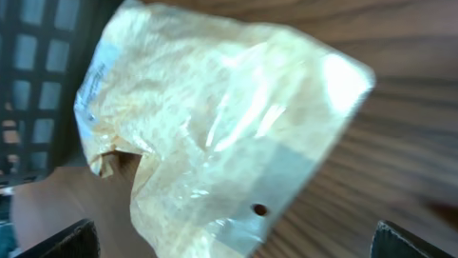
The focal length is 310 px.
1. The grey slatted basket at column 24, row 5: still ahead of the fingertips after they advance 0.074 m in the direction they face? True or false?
True.
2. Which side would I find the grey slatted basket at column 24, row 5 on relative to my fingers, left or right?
Left.
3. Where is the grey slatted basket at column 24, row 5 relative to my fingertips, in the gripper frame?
0.147 m left, 0.058 m up, 0.155 m forward.
